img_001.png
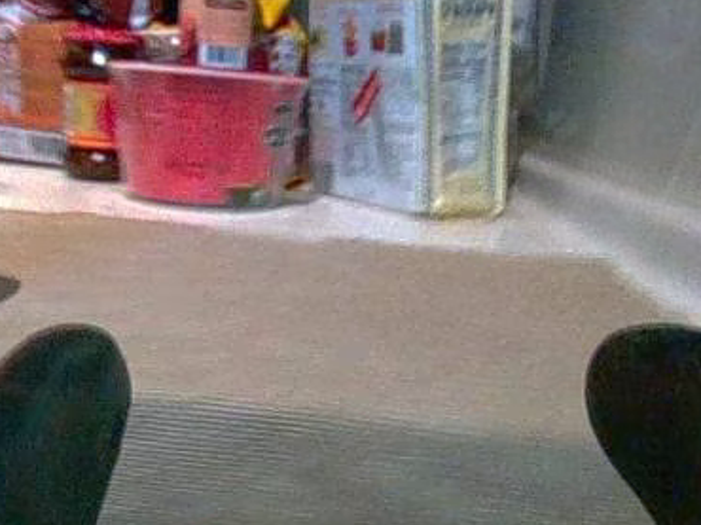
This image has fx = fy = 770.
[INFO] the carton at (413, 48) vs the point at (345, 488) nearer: point at (345, 488)
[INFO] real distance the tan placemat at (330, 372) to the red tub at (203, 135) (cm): 27.8
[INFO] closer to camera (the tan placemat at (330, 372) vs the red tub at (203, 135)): tan placemat
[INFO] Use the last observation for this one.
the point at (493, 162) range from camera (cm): 53.4
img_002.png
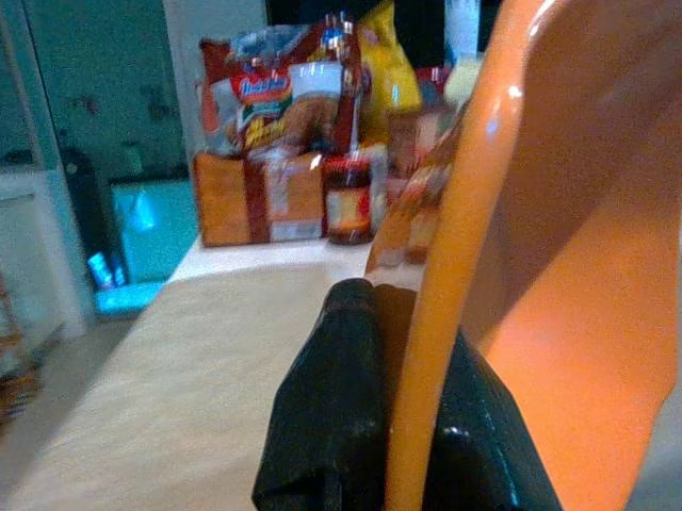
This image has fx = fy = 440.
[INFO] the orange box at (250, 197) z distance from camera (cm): 55.1
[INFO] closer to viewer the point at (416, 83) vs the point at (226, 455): point at (226, 455)
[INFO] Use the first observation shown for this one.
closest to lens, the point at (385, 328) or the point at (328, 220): point at (385, 328)
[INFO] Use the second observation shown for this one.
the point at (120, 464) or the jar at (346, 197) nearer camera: point at (120, 464)
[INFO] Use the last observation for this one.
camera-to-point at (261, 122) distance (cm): 53.7
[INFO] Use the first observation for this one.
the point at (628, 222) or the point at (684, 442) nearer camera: point at (684, 442)
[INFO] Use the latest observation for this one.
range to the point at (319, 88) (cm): 52.3
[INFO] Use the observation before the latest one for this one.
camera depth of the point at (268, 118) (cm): 46.7
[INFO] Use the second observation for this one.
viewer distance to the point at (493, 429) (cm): 5.8
